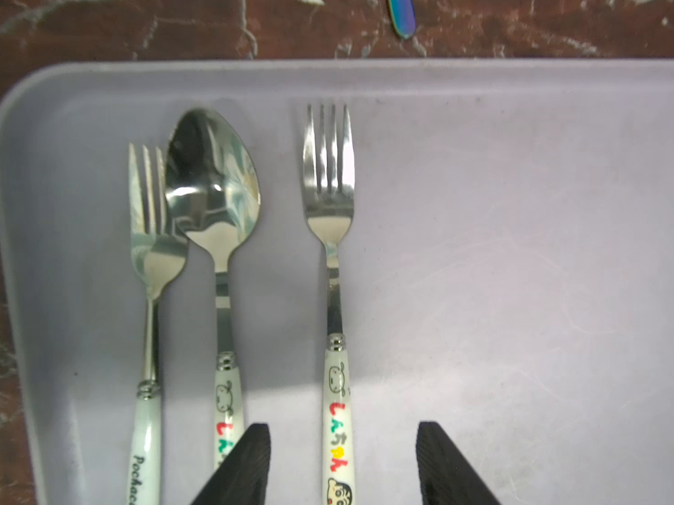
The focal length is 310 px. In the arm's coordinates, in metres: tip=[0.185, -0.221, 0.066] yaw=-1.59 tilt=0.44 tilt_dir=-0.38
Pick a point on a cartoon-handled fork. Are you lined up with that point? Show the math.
Cartoon-handled fork: at (328, 189)
Going straight down, the gripper lands at: (327, 375)
Error right in the image ≈ 0.001 m
Error up in the image ≈ 0.079 m
Image right, in the arm's axes = (cos(yaw), sin(yaw)) = (cos(-1.59), sin(-1.59)) = (-0.019, -1.000)
Image up, in the arm's axes = (-sin(yaw), cos(yaw)) = (1.000, -0.019)
Move = error right × image right + error up × image up = 0.001 × (-0.019, -1.000) + 0.079 × (1.000, -0.019) = (0.079, -0.003) m
Target = tip + move = (0.185, -0.221) + (0.079, -0.003) = (0.264, -0.224) m
Distance to move = √(0.079² + (-0.003)²) = 0.079 m
Lined up (within 0.02 m)? 0.079 ≥ 0.02, so no
